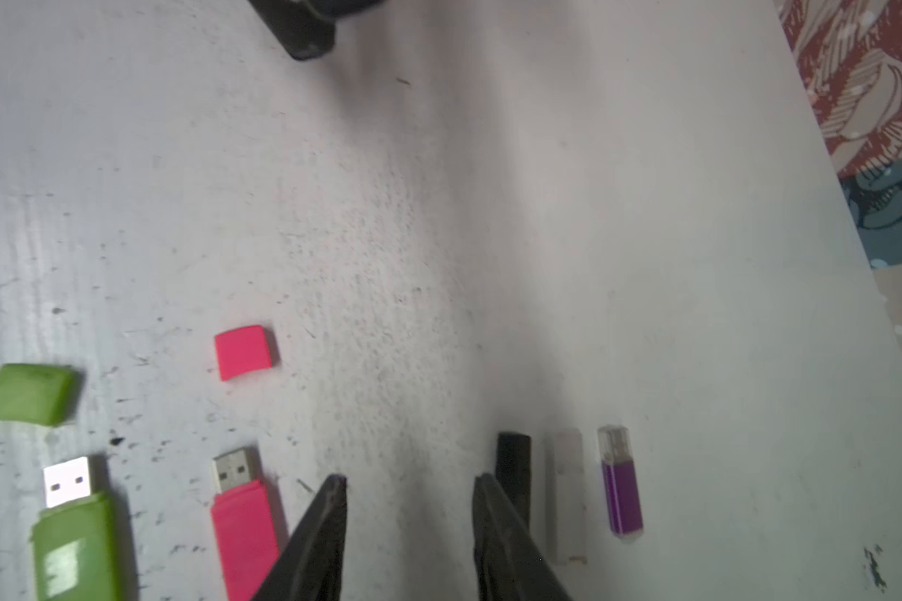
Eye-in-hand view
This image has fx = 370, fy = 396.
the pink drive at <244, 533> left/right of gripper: left
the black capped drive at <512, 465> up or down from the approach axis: down
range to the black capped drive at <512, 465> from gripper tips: 3.7 inches
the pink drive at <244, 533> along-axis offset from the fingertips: 0.7 inches
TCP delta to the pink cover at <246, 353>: left: 2.5 inches, up: 0.1 inches, forward: 2.1 inches
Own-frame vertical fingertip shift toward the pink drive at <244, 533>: down
